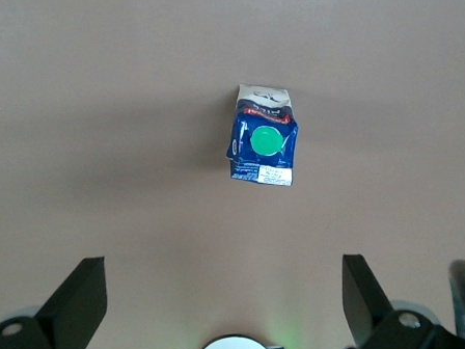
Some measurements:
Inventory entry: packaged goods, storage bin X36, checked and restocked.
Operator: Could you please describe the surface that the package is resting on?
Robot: A plain, smooth beige-grey surface
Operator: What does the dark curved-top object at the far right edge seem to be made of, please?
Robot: Black plastic or metal
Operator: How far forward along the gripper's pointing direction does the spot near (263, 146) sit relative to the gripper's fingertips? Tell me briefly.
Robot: Around 27 cm forward.
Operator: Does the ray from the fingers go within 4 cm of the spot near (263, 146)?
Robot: yes
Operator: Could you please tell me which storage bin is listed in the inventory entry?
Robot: X36
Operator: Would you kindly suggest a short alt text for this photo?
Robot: Blue and white package below a robot gripper
